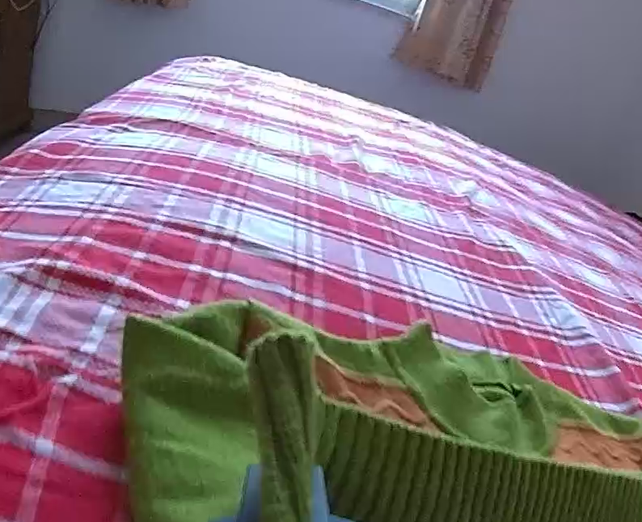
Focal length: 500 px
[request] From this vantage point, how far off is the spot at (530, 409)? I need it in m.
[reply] 0.307 metres
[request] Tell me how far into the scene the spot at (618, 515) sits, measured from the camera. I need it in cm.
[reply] 14.8 centimetres
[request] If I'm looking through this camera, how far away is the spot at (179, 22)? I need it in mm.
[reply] 1833 millimetres
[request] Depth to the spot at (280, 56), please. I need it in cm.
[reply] 194.3 centimetres
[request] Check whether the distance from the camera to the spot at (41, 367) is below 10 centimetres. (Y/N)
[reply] N
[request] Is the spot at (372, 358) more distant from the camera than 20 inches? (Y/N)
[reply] N
